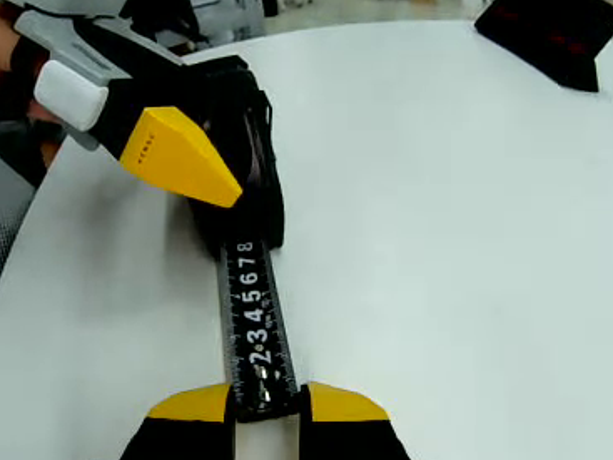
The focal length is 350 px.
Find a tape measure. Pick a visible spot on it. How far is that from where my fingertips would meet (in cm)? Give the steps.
Where the fingertips would meet: at (278, 370), depth ≈ 12.5 cm
Tape measure: at (258, 350), depth ≈ 12.2 cm
Forward = object depth − fingertip depth = 12.2 − 12.5 = -0.3 cm
Right of the fingertips ≈ -0.8 cm
Down from the fingertips ≈ -1.0 cm
Straight-line distance = √(forward² + right² + down²) = √((-0.3)² + (-0.8)² + (-1.0)²) = 1.3 cm
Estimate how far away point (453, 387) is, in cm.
11.5
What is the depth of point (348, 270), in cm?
16.4
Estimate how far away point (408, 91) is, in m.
0.281
